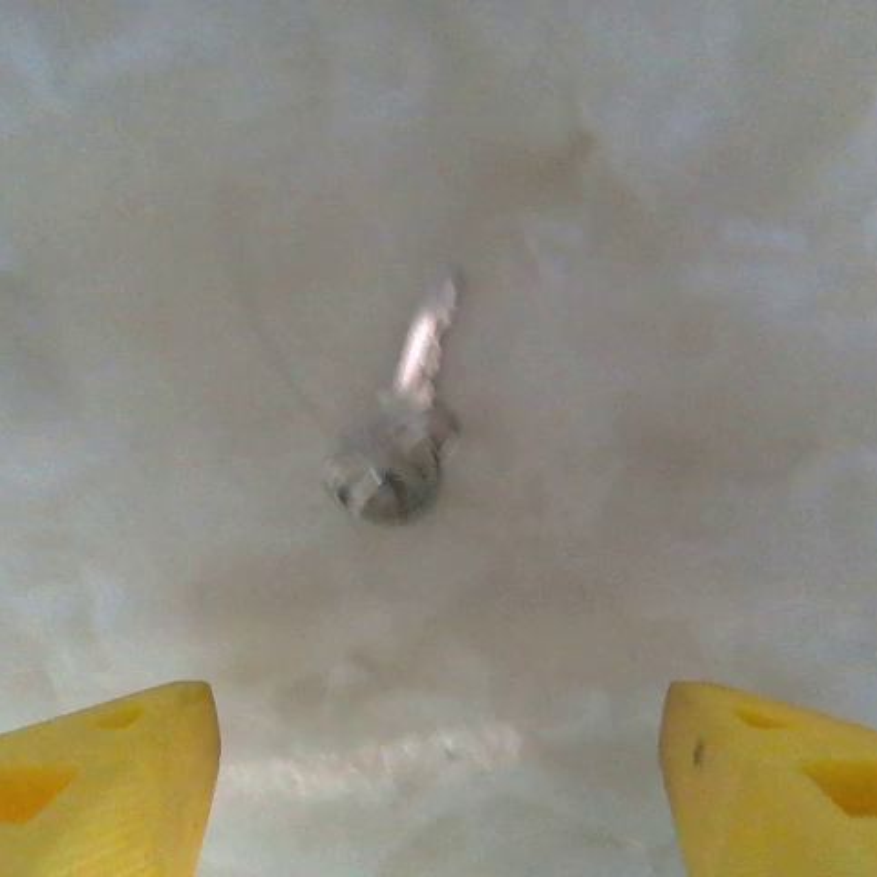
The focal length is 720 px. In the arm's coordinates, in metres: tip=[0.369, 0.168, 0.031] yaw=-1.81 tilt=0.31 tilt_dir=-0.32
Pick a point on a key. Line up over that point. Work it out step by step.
Key: at (397, 439)
Where the gripper would land: (436, 645)
Gap right in the picture ≈ -0.006 m
Gap up in the picture ≈ 0.034 m
Picture right, in the arm's axes = (cos(yaw), sin(yaw)) = (cos(-1.81), sin(-1.81)) = (-0.237, -0.972)
Picture up, in the arm's axes = (-sin(yaw), cos(yaw)) = (0.972, -0.237)
Move = gap right × picture right + gap up × picture up = -0.006 × (-0.237, -0.972) + 0.034 × (0.972, -0.237) = (0.034, -0.002) m
Target = tip + move = (0.369, 0.168) + (0.034, -0.002) = (0.403, 0.166) m
Distance to move = √(0.034² + (-0.002)²) = 0.034 m
Lined up already (within 0.02 m)? 0.034 ≥ 0.02, so no
